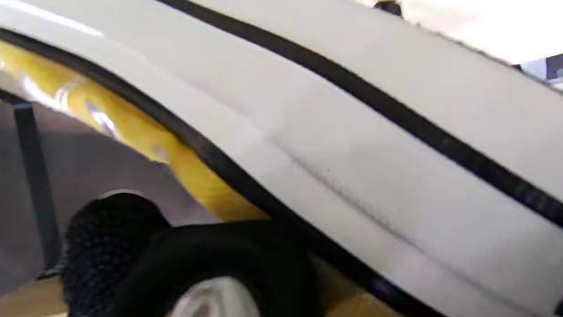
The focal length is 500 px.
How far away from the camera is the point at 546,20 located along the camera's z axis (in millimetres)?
459

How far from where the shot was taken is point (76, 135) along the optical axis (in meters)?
0.495

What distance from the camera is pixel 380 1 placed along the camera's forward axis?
12.80 inches

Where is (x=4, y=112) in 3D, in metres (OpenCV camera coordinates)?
(-0.239, -0.038, 0.464)

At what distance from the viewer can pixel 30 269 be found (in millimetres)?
453

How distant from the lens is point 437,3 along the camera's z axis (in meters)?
0.341

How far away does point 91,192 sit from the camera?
0.501 metres

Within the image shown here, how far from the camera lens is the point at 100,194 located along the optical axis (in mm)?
506

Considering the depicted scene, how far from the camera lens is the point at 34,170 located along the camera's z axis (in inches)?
18.56

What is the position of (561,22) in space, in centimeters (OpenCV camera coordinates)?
(27.2, -13.3, 46.9)

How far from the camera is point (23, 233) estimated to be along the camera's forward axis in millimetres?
455
